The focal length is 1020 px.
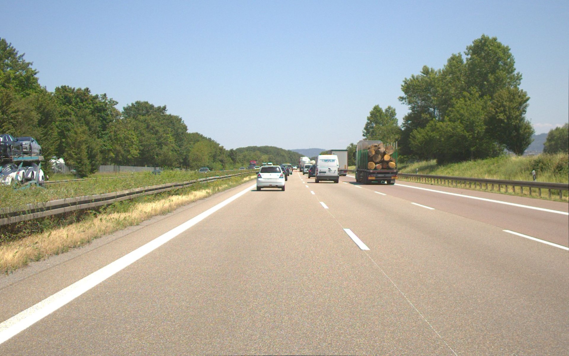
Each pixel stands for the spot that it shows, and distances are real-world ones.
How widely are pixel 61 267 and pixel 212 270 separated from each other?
92.1 inches

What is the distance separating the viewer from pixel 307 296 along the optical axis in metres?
11.9

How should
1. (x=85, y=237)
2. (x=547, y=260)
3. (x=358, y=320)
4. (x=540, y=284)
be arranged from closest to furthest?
(x=358, y=320) < (x=540, y=284) < (x=547, y=260) < (x=85, y=237)

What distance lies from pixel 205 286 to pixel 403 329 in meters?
3.77

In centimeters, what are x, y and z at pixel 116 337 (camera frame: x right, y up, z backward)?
(-147, -144, -903)

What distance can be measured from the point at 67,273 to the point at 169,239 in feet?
19.9

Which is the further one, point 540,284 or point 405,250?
point 405,250

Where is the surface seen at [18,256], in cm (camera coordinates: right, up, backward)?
(-406, -125, -1559)

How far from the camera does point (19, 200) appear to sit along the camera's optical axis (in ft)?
59.3

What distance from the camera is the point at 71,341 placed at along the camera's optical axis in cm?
872

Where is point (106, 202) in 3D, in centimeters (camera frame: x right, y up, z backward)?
(-463, -73, -2666)

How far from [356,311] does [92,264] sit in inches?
238

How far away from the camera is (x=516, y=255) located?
17334mm

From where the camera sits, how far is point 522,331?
30.9 ft

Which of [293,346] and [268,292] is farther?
[268,292]

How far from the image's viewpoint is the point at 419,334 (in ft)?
29.9

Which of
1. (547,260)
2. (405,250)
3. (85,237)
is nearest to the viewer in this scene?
(547,260)

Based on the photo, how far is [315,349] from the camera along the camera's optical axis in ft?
27.4

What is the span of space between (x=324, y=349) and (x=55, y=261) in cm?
895

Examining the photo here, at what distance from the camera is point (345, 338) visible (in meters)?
8.91

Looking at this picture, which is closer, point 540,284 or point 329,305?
point 329,305

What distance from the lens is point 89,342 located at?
28.6 feet

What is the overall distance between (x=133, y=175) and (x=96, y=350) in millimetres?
26810
